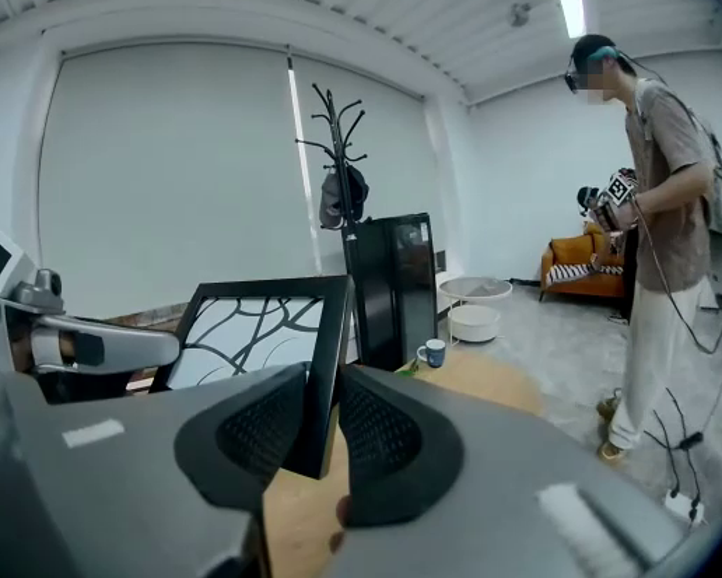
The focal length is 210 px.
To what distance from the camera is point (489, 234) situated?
2632 millimetres

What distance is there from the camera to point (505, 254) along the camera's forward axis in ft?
8.722

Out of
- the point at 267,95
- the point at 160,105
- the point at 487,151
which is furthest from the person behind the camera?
the point at 487,151

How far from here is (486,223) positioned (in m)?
2.550

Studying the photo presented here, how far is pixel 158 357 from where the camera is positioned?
0.361 ft

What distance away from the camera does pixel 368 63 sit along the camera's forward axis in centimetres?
130.8

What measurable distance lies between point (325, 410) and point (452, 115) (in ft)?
9.932

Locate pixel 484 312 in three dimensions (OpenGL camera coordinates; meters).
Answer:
(1.057, -0.220, -1.742)

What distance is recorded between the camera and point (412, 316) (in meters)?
1.164

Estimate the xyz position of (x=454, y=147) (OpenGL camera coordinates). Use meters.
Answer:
(1.086, 1.514, -1.993)

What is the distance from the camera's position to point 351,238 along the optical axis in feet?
3.157

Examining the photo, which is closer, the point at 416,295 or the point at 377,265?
the point at 377,265

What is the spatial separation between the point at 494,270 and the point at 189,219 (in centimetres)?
344.0

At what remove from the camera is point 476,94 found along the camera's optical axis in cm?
203.0

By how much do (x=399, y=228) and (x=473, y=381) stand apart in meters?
0.732

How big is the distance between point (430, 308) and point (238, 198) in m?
1.302

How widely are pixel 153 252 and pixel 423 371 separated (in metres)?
1.383

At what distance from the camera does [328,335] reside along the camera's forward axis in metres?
0.124

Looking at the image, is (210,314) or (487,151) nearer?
(210,314)

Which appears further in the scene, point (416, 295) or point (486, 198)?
point (486, 198)

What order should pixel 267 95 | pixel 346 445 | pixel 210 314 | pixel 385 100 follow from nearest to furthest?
pixel 210 314 → pixel 346 445 → pixel 267 95 → pixel 385 100

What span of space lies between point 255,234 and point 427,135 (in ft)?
7.036

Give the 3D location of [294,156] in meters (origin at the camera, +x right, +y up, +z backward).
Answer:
(-0.418, 0.868, -1.175)
